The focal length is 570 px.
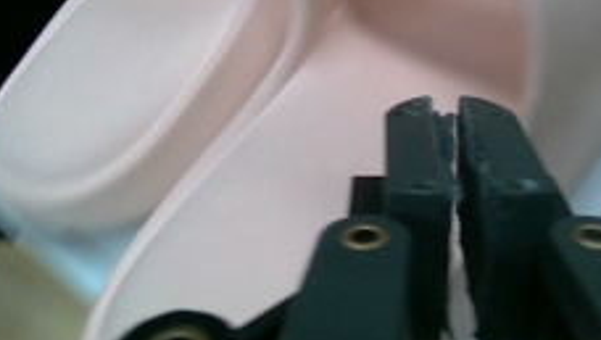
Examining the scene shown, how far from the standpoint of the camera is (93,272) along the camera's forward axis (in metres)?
0.21

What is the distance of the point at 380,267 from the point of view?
0.219 feet

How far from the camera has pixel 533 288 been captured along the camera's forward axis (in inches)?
2.95

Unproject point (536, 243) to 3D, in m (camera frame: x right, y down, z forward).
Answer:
(0.031, 0.010, 0.073)

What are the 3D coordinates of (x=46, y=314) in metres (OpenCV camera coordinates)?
(-0.164, 0.094, 0.420)

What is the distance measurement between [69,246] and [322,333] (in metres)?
0.18

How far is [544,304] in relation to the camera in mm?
73

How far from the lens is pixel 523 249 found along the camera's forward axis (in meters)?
0.07

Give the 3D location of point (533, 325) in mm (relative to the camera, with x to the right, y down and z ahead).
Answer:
(32, 21, 76)

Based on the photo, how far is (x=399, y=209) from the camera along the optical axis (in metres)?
0.08

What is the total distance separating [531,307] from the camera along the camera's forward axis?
0.08 metres

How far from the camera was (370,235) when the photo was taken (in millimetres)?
74

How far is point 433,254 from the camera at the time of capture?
7.9 cm
